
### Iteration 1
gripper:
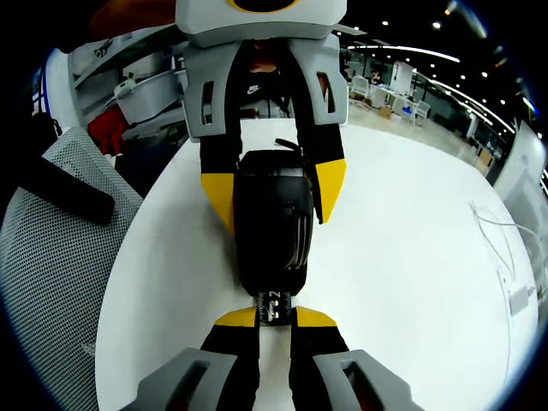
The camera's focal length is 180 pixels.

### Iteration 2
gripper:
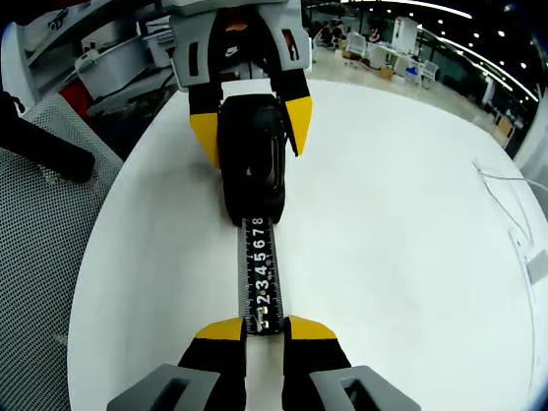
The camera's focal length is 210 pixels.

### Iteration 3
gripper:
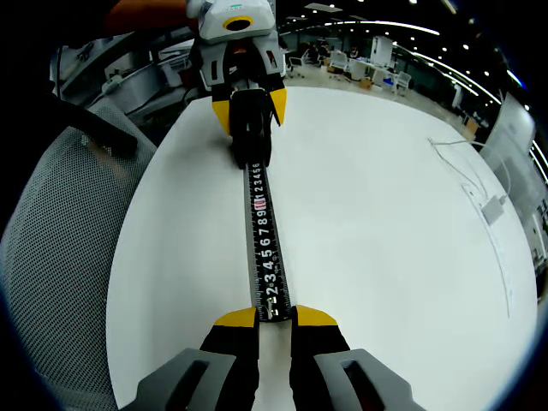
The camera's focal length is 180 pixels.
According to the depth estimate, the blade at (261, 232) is 15.4 cm from the camera.
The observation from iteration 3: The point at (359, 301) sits 12.4 cm from the camera.
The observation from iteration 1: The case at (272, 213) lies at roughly 9.7 cm from the camera.
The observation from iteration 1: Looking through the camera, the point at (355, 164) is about 26.1 cm away.
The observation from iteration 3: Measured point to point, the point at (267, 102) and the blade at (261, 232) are 15.5 cm apart.
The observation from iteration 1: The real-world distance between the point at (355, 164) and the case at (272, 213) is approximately 22.3 cm.
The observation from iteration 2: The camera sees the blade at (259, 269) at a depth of 13.4 cm.
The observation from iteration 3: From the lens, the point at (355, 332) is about 11.1 cm away.
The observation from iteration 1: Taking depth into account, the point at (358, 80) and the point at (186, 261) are 445.1 cm apart.
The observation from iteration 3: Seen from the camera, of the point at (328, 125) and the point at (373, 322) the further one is the point at (328, 125).
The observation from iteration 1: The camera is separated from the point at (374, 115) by 266.4 cm.
